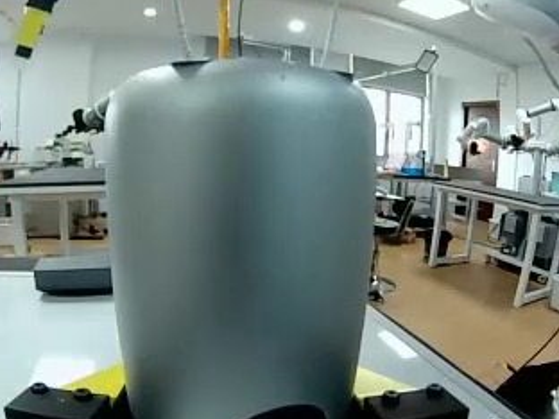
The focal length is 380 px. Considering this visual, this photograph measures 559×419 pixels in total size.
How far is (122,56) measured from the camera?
14.740ft

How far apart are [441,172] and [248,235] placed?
4.826 metres

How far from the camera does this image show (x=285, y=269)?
2.57 inches

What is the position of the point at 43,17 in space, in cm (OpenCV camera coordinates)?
(-21.0, -18.2, 26.6)

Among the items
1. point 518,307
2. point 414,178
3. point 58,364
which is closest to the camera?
point 58,364

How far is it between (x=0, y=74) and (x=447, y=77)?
22.721 ft

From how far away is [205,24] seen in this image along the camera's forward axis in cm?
437.2

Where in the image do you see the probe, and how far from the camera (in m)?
[246,350], 0.065 m

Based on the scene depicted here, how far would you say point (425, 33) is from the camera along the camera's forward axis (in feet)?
13.879

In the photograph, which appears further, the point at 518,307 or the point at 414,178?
the point at 414,178

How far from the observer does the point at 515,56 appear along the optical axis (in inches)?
177.16

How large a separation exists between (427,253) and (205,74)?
147.75 inches

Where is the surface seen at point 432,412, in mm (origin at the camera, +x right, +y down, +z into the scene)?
(35, 44, 71)

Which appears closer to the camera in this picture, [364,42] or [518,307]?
[518,307]

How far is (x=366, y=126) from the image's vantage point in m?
0.073

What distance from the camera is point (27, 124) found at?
4.201 m

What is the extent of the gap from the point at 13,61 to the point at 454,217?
671.9 centimetres

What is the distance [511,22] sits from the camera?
14.27 inches
